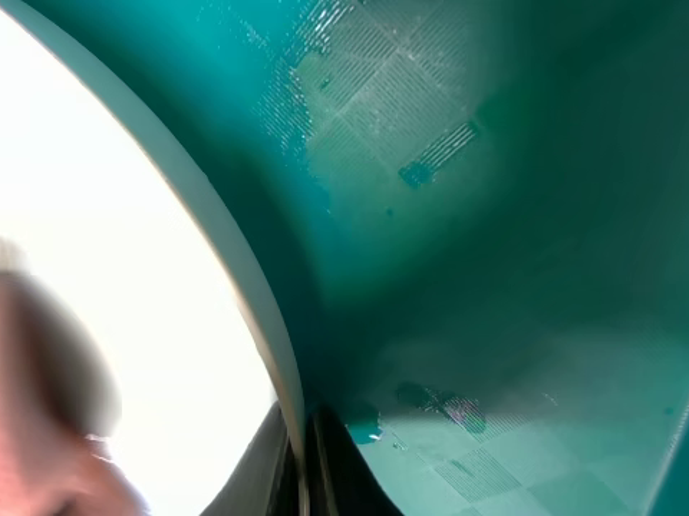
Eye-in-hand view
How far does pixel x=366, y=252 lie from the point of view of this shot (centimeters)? 8.2
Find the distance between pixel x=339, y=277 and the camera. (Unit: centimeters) 8.5
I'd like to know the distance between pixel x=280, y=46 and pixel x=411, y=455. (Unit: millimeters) 83
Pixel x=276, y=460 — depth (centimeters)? 6.7
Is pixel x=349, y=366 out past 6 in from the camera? No.
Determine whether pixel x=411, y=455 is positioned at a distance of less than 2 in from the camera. No.
